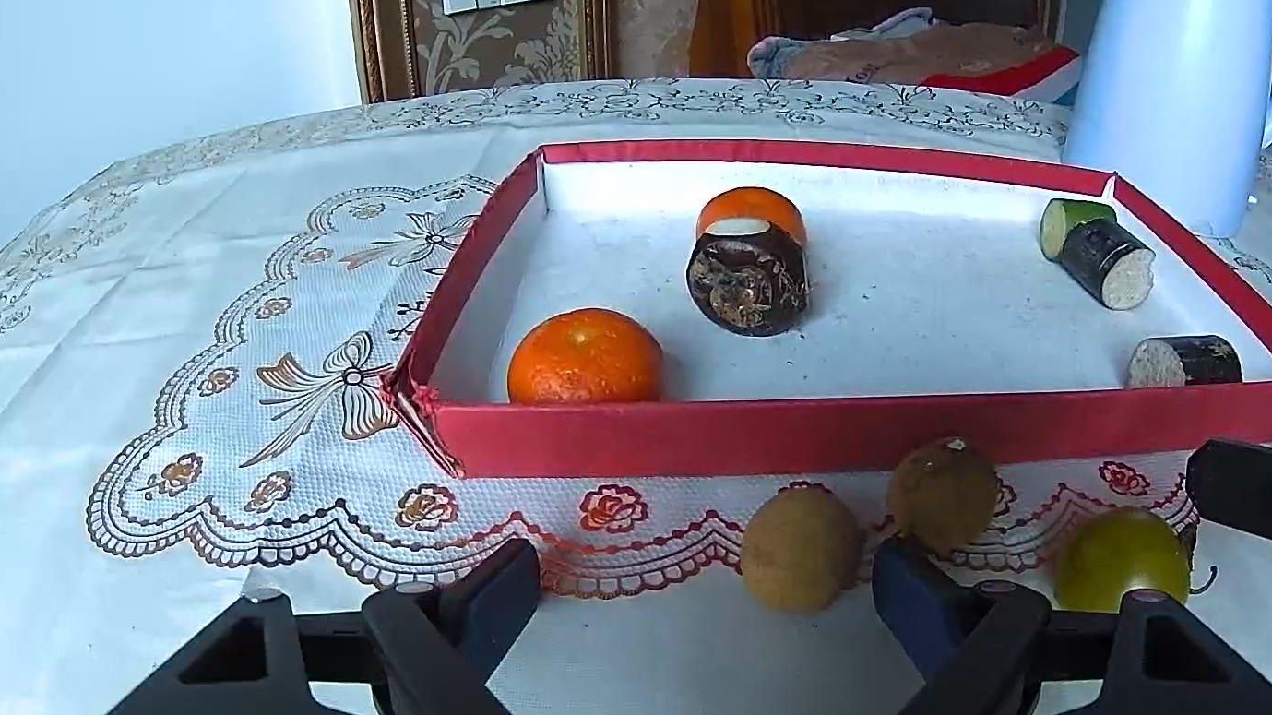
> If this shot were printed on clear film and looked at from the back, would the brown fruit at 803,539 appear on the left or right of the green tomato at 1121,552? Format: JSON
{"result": "right"}
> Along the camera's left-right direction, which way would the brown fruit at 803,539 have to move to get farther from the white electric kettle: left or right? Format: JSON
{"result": "left"}
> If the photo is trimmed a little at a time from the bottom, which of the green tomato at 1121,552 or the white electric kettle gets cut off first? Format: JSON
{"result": "the green tomato"}
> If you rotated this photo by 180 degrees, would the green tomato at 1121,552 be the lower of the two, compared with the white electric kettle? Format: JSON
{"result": "no"}
